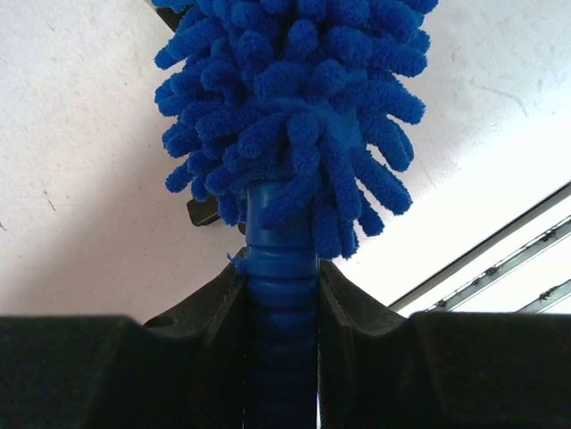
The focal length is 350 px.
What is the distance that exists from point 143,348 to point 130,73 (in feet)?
0.821

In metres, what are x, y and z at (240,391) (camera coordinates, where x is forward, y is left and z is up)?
(0.099, 0.013, -0.050)

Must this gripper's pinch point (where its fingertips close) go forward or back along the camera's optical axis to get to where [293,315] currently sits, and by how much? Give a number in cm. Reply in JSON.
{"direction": "back", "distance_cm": 4.0}

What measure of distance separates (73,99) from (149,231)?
0.368 feet

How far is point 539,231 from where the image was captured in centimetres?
20.2

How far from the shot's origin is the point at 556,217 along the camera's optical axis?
199 millimetres

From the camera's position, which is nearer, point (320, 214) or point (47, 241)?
point (320, 214)

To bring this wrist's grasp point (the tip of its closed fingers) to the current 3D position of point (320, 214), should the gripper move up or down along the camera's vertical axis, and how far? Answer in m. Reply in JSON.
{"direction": "up", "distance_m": 0.018}

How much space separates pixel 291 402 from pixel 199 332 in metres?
0.064

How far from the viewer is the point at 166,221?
25.4 centimetres

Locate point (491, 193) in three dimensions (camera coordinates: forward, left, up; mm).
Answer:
(204, -120, 12)

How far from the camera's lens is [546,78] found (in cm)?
18.9

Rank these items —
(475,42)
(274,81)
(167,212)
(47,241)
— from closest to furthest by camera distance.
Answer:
(274,81)
(475,42)
(167,212)
(47,241)

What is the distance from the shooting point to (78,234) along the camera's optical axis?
273 mm

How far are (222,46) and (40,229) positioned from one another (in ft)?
0.847

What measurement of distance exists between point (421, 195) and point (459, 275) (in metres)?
0.056

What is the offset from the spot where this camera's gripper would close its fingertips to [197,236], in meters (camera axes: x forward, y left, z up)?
(0.101, 0.061, 0.002)

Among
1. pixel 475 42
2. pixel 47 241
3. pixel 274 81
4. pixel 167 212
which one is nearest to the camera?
pixel 274 81

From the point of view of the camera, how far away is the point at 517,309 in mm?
212

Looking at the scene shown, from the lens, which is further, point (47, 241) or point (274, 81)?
point (47, 241)

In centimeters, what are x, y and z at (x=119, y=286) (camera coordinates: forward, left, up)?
(27.2, 12.9, -5.6)

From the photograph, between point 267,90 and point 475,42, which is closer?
point 267,90

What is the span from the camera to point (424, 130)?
20.7cm

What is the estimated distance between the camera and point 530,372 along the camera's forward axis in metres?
0.031

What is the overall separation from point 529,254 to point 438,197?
6.3cm

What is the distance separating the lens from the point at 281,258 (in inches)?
4.33

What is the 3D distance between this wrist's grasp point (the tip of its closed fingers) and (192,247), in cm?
12.3
